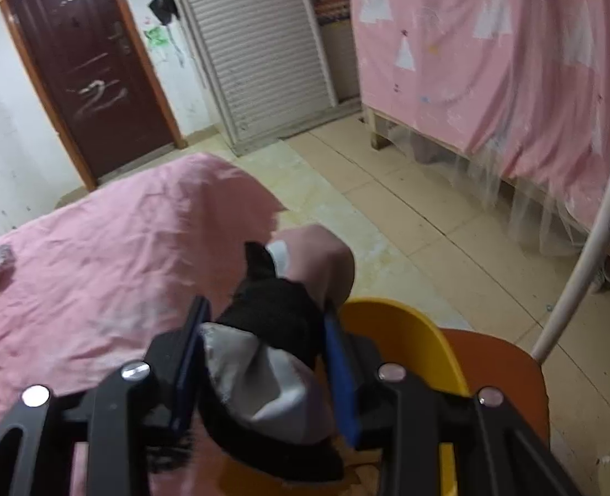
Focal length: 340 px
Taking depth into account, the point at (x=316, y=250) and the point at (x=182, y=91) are two hundred sixty-one centimetres apart.
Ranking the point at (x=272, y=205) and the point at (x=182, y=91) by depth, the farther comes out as the point at (x=182, y=91).
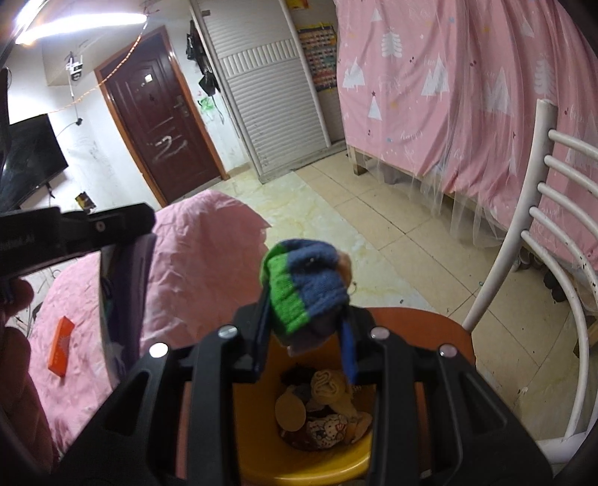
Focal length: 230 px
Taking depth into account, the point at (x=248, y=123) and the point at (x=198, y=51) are eighty-three centimetres apart.
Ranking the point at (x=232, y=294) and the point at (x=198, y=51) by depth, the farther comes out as the point at (x=198, y=51).
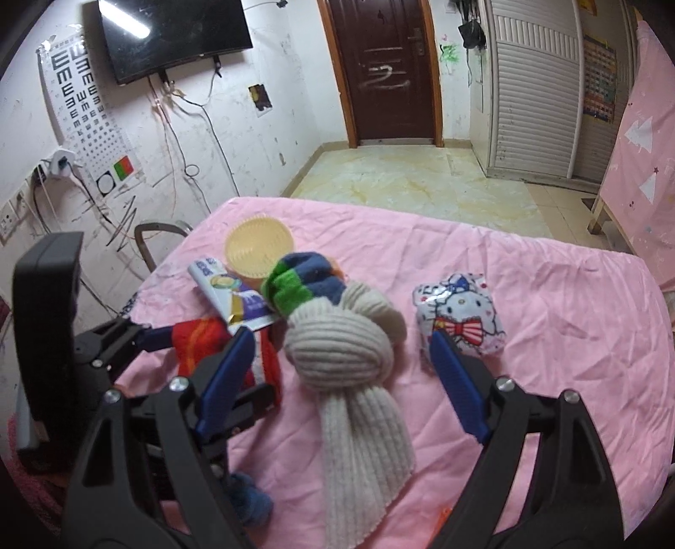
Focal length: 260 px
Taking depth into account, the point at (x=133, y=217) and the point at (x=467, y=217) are one hundred sixty-five centimetres apart.
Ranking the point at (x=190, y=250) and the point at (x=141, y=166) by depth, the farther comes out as the point at (x=141, y=166).
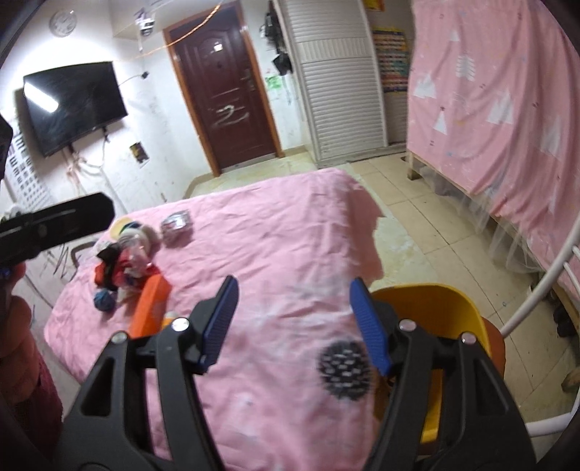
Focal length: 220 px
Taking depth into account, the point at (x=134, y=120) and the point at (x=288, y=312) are two hundred nineteen centimetres apart.
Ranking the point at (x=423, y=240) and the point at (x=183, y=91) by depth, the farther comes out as the point at (x=183, y=91).
